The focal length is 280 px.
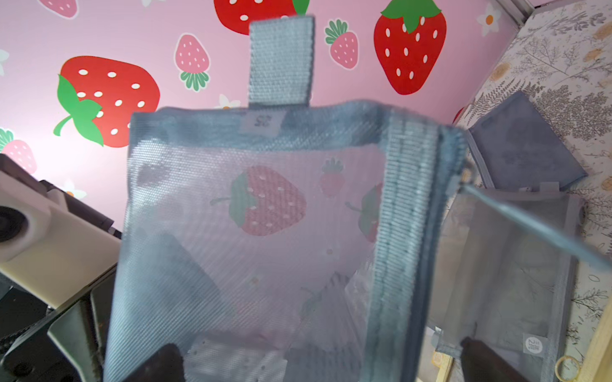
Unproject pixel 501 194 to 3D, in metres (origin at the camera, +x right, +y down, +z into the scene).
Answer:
(0.304, 0.005, 0.423)

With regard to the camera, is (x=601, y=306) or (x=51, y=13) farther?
(x=51, y=13)

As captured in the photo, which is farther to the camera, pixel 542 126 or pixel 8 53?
pixel 8 53

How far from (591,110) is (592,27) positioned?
163 millimetres

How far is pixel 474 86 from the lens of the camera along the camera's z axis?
2.186 feet

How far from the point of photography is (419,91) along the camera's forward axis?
0.658 m

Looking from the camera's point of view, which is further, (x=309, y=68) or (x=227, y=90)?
(x=227, y=90)

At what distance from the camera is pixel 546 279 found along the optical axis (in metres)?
0.320

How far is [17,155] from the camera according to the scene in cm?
60.7

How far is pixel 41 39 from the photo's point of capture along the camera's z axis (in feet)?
1.842

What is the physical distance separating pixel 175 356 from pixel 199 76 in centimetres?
60.4

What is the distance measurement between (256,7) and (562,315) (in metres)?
0.666

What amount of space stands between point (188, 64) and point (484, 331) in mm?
672

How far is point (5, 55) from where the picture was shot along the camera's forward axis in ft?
1.848

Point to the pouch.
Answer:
(271, 222)

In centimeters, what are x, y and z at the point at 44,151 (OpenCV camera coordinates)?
(-53.3, -7.4, 61.0)

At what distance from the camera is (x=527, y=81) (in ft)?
1.627

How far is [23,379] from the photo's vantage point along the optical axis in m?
0.151
